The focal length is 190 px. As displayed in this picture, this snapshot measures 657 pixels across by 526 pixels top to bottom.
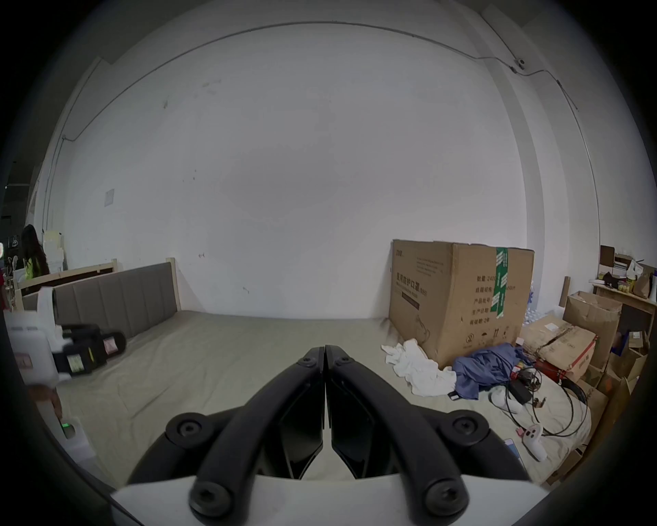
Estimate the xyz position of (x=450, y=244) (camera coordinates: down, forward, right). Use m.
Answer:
(-0.063, 0.556, 0.400)

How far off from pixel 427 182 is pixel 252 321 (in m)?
1.41

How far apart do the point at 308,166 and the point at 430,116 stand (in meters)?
0.99

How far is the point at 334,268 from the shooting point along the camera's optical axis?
116.1 centimetres

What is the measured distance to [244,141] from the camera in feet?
3.44

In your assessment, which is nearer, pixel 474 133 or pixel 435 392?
pixel 435 392

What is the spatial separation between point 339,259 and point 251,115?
1.17 metres

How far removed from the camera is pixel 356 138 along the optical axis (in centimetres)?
105.8

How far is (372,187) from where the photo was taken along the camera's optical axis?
1.10 m

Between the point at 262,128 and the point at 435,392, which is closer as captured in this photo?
the point at 435,392

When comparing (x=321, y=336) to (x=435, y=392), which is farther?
(x=321, y=336)

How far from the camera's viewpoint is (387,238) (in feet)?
3.75

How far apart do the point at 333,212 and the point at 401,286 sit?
57.3 centimetres

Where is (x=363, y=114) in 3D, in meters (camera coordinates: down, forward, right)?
(-0.983, 1.033, 0.231)

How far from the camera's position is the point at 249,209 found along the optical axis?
110.8 cm

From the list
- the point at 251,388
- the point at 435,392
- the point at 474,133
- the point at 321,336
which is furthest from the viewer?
the point at 474,133

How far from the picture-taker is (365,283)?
3.858 ft

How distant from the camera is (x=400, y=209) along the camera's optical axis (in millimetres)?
1120

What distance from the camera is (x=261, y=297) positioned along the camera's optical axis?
1177mm

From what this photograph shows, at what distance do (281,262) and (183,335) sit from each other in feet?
2.34

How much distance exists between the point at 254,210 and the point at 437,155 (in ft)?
4.16

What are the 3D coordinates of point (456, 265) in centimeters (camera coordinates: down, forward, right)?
(0.7, 54.9, 42.0)

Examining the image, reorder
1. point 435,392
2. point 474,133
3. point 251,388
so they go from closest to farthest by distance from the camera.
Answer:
point 435,392 < point 251,388 < point 474,133
